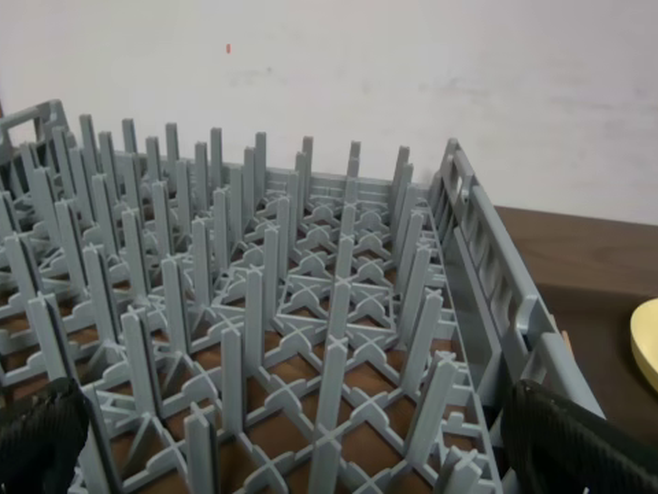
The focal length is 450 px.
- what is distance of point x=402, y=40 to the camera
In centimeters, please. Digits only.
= 52.6
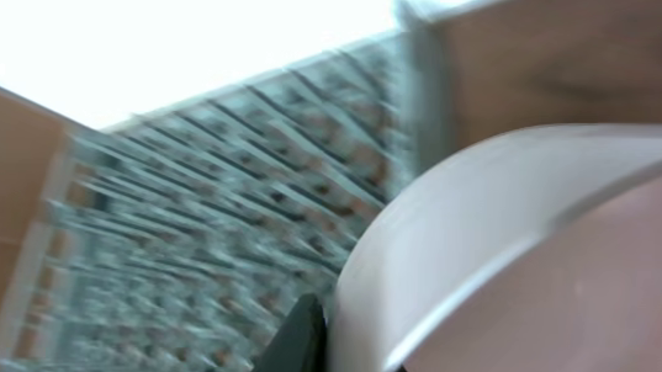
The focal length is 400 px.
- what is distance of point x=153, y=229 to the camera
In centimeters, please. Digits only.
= 49.1
